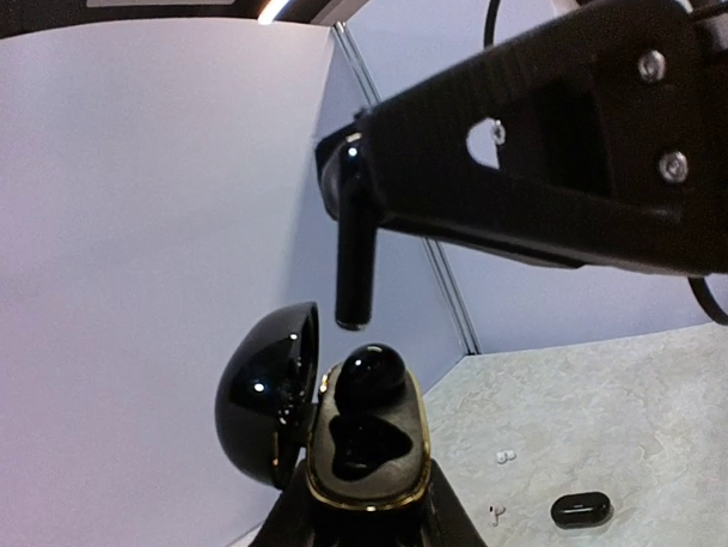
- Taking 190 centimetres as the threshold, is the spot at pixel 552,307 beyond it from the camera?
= nope
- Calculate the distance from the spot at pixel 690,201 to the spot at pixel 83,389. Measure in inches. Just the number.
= 25.6
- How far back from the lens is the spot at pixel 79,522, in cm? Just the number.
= 41.4
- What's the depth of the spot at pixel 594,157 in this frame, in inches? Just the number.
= 3.0
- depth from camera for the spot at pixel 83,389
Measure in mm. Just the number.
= 474
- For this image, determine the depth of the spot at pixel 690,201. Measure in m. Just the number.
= 0.063
